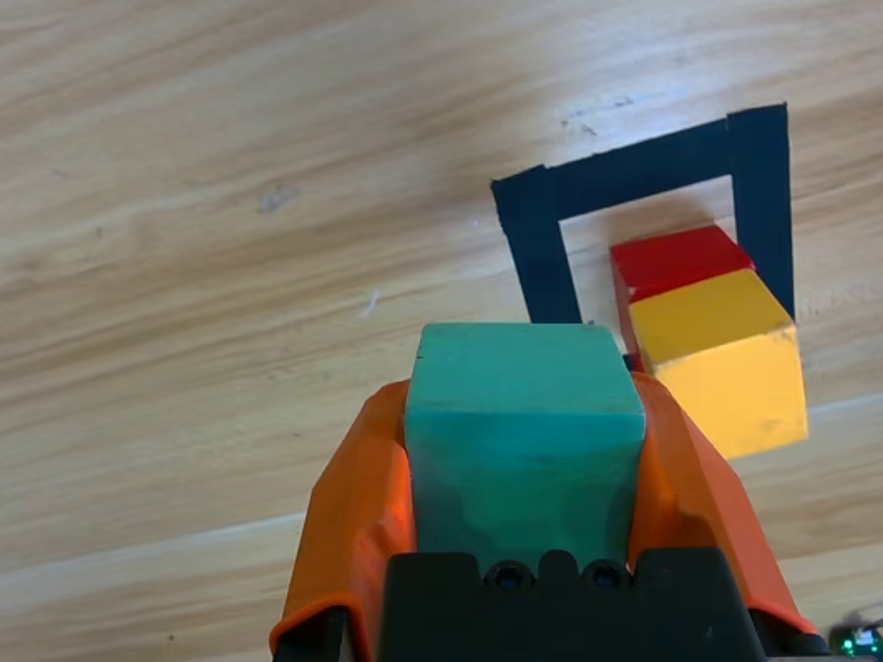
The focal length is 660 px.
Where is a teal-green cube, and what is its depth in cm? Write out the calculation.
Position in the image: (525, 413)
Edges: (407, 447), (641, 447)
Apparent size = 641 - 407 = 234 px
Physical size ≈ 4.1 cm
Depth = focal length * physical size / apparent size = 660 * 4.1 / 234 = 11.6 cm
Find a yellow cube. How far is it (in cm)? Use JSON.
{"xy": [716, 339], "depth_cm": 17.8}
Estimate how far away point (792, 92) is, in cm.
21.5
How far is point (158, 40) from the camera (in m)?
0.212
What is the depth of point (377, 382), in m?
0.278
